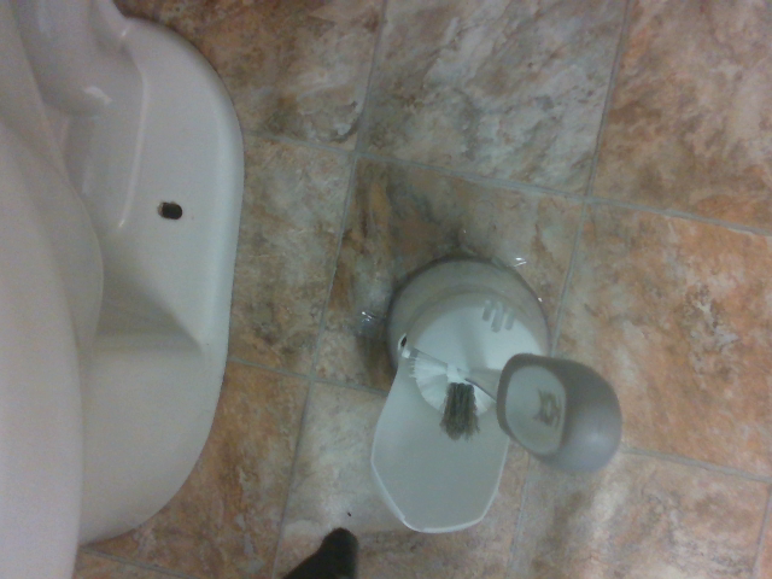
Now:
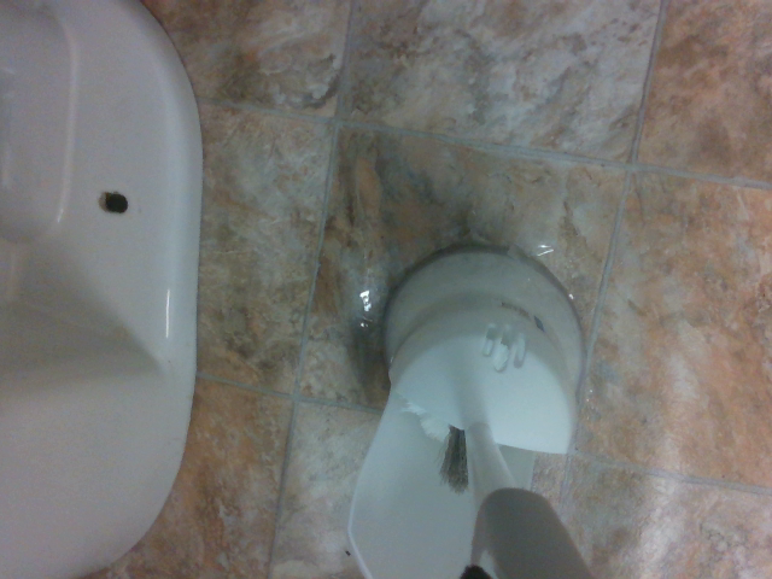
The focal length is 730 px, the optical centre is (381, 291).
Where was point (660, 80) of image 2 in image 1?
[609, 133]
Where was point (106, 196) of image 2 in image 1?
[164, 205]
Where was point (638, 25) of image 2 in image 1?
[593, 92]
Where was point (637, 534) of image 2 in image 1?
[590, 497]
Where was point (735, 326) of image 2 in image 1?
[667, 326]
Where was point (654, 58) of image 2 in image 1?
[605, 116]
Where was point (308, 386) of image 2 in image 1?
[322, 369]
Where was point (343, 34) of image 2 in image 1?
[365, 86]
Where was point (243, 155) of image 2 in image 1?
[278, 177]
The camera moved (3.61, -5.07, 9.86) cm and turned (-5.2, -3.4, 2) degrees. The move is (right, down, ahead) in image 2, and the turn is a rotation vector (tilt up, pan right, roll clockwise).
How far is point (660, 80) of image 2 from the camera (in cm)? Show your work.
In image 1: (609, 133)
Lens distortion: small
With the camera's turn undone = (609, 133) rotated by (5.2, 3.4, -2) degrees = (657, 49)
Parallax in y = 49 − 80 = -31 px
Pixels from centre = 49 − 291 = -242 px
Depth = (focal length × move down − pixels from centre × move ahead) ÷ parallax = (730 × (-5.07) − (-242) × 9.86) ÷ (-31) = (-3701.1 − (-2386.12)) ÷ (-31) = -1314.98 ÷ (-31) = 42.4 cm
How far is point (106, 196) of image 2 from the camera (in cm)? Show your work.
In image 1: (164, 205)
Lens distortion: small
With the camera's turn undone = (164, 205) rotated by (5.2, 3.4, -2) degrees = (204, 146)
Parallax in x = 204 − 106 = 98 px
Pixels from centre = 204 − 381 = -177 px
Depth = (focal length × move right − pixels from centre × move ahead) ÷ parallax = (730 × 3.61 − (-177) × 9.86) ÷ 98 = (2635.3 − (-1745.22)) ÷ 98 = 4380.52 ÷ 98 = 44.7 cm
